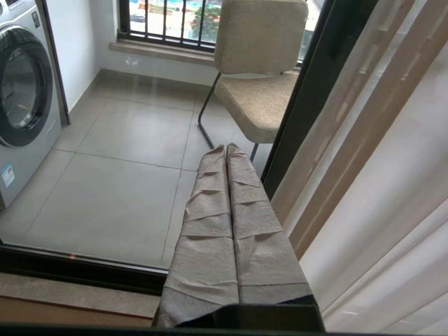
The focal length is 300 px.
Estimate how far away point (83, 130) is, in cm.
174.3
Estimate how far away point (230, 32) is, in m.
1.52
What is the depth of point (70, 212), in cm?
137.8
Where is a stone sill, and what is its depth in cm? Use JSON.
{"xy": [54, 290], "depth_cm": 110.0}
